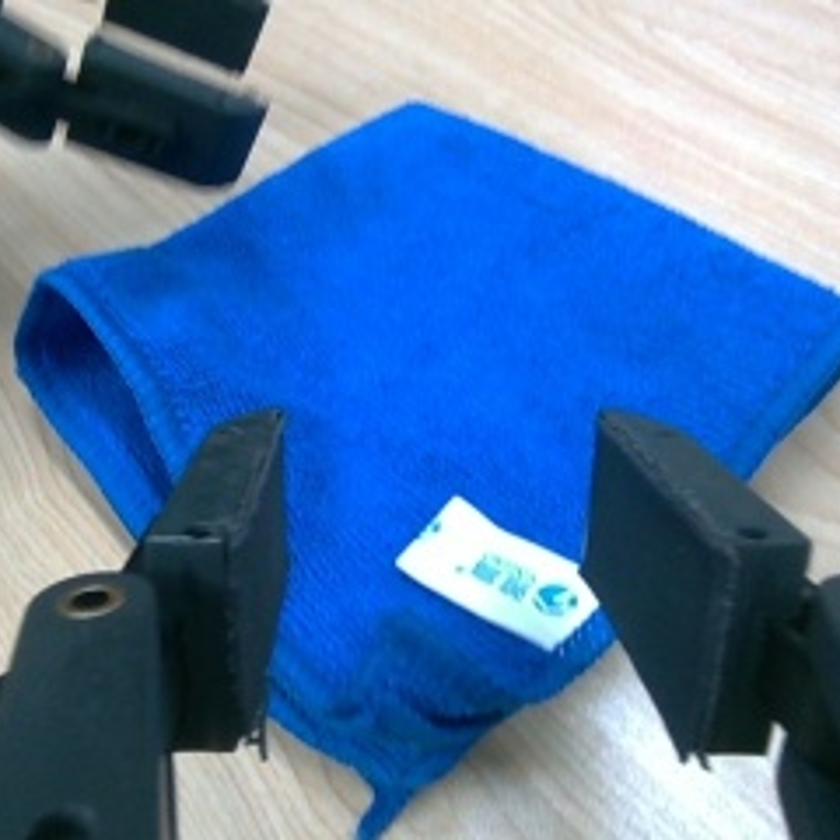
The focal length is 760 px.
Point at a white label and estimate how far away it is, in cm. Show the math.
Location: (498, 596)
Endpoints: (424, 531), (582, 623)
Size in the image = √((582 - 424)² + (623 - 531)²) = 183 px
Actual size ≈ 3.4 cm
Distance = focal length · actual size / size in the image = 760 · 3.4 / 183 = 14.1 cm
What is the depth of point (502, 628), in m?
0.134
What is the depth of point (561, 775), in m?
0.137
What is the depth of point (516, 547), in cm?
14.6
